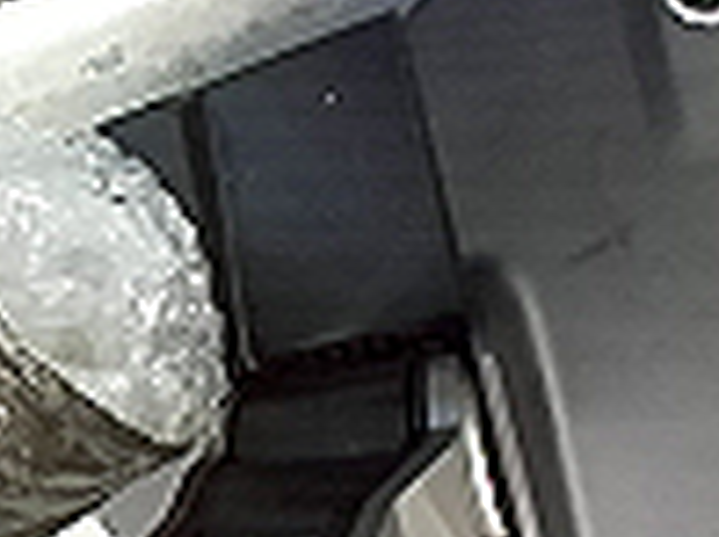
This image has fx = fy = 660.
Q1. I'd like the distance from the camera to the point at [432, 439]. Answer in centimetres. Answer in JSON.
A1. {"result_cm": 35.7}

Q2. Please tell me the depth of the point at [315, 97] as seen from the camera. Answer in centimetres. Answer in JSON.
A2. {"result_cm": 50.1}

Q3. How far apart, point to point, are the point at [606, 119] and the point at [243, 373] (centimetres)? Answer in JSON.
A3. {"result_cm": 31.9}

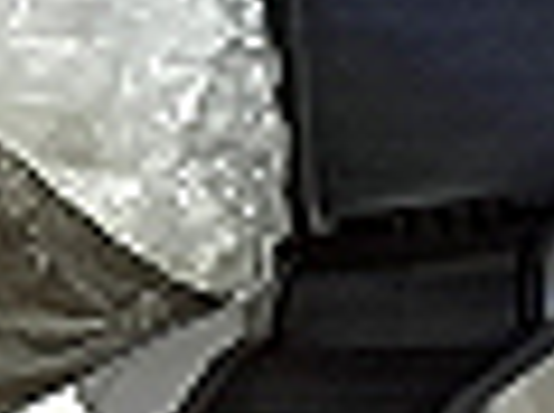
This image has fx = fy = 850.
Q4. I'd like the distance from the camera to the point at [417, 145]. Answer in centimetres. Answer in JSON.
A4. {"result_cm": 48.7}

Q5. Please tell me the depth of the point at [117, 333] as seen from the camera. Answer in centimetres. Answer in JSON.
A5. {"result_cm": 32.2}

Q6. How far apart, point to point, are the point at [417, 145] and the point at [117, 333] (centimetres)? Answer in JSON.
A6. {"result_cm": 23.0}

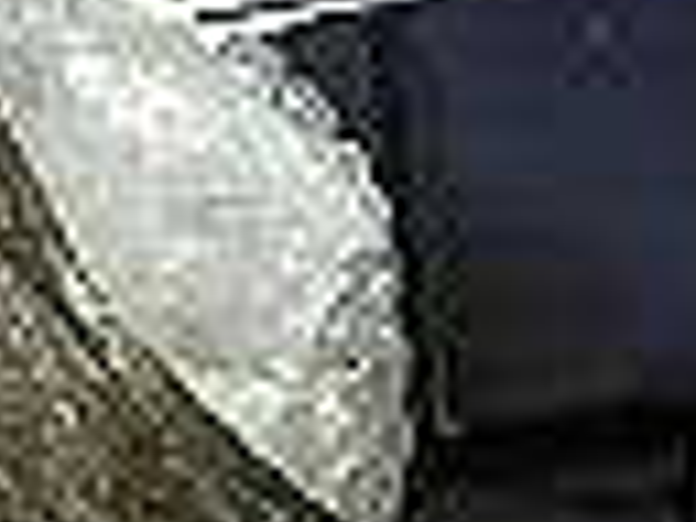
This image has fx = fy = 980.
Q7. I'd like the distance from the camera to the point at [135, 266]. Answer in centimetres. Answer in JSON.
A7. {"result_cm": 29.5}

Q8. Please tell me the depth of the point at [375, 59] as seen from the camera. Answer in centimetres. Answer in JSON.
A8. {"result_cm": 55.1}

Q9. How far apart, point to point, are the point at [396, 125] and the point at [375, 59] (centimetres)? Answer in JSON.
A9. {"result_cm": 3.9}

